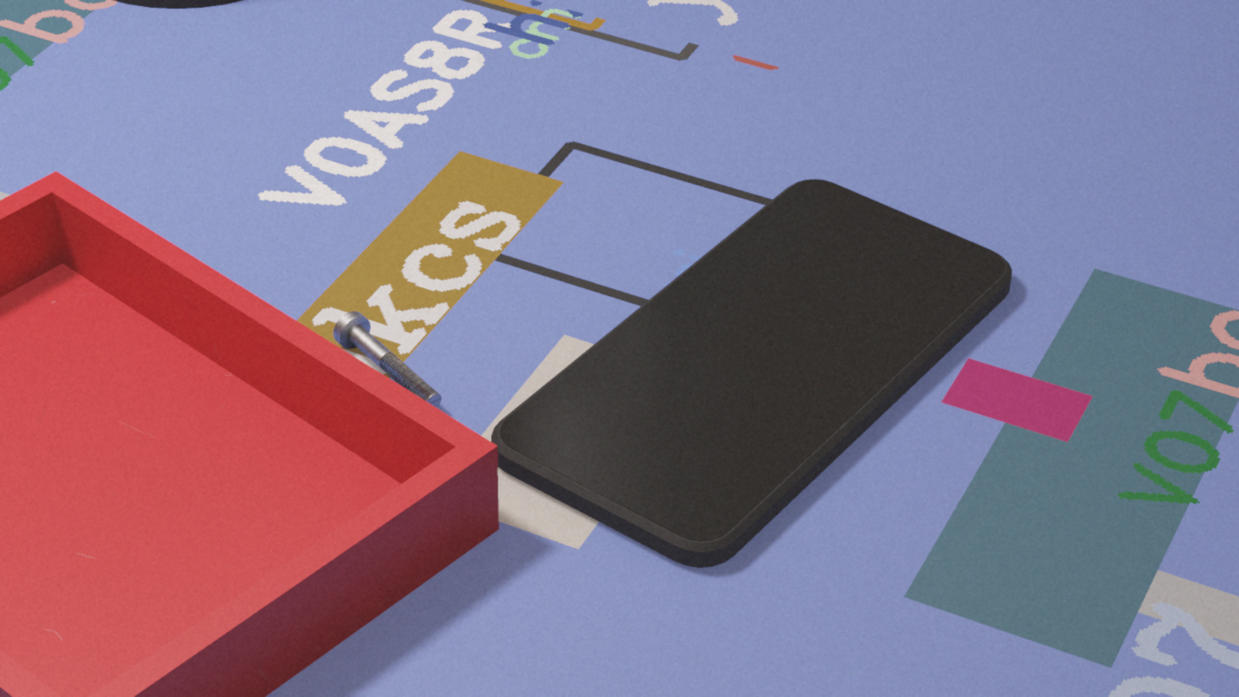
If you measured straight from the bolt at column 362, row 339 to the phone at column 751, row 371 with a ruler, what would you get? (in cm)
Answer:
9.9 centimeters.
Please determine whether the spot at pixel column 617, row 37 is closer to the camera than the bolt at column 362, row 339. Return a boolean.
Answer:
False
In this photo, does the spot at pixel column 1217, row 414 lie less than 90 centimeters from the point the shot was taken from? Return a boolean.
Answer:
True
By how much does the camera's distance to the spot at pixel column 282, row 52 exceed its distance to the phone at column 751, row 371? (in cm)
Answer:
12.7 centimeters.
